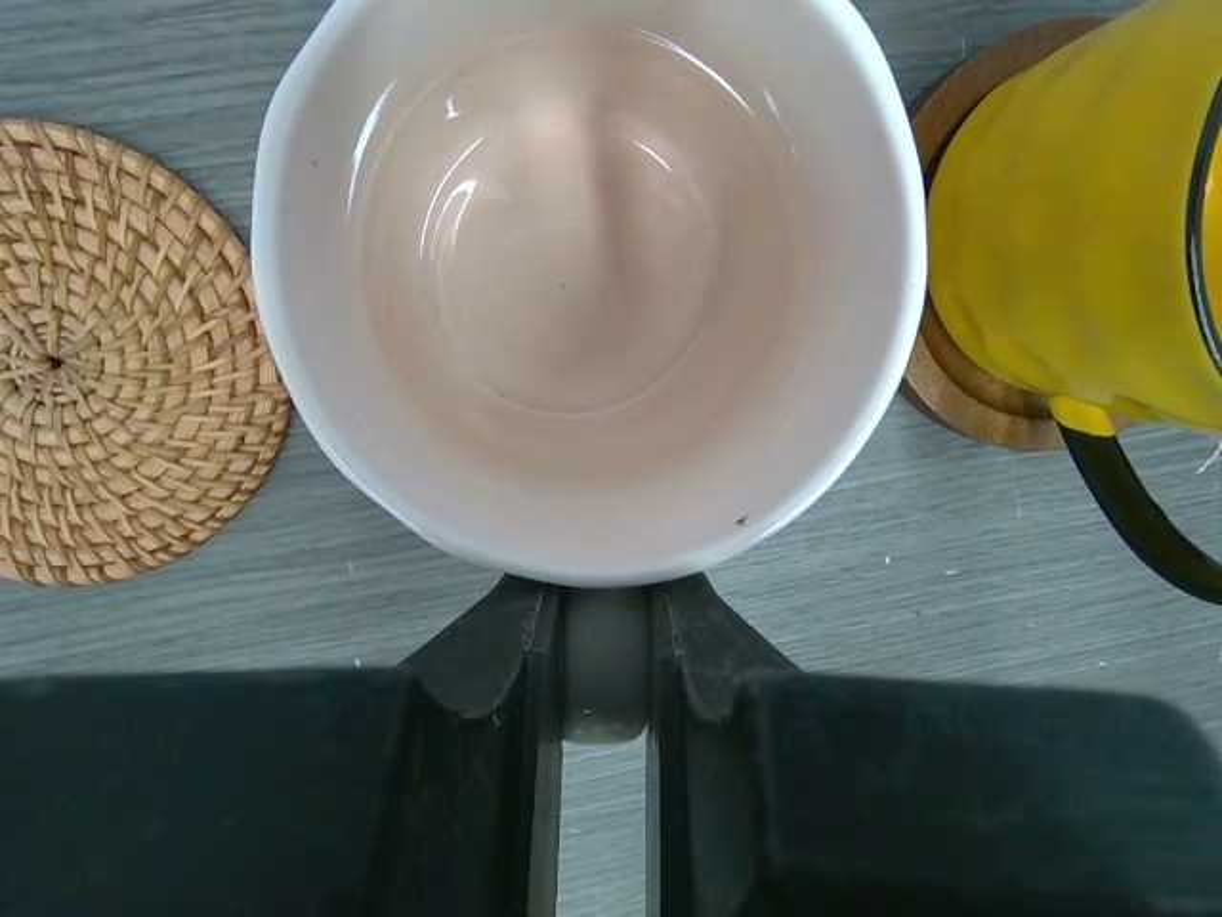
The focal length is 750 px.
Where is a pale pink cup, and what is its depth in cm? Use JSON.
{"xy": [589, 268], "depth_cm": 13.1}
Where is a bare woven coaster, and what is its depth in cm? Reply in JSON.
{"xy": [115, 354], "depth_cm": 17.3}
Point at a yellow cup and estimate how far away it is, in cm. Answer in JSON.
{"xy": [1079, 211], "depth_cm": 12.9}
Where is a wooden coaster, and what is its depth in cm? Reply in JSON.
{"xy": [961, 373], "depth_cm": 19.9}
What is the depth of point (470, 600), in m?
0.202
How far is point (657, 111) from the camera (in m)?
0.121
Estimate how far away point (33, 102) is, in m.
0.164
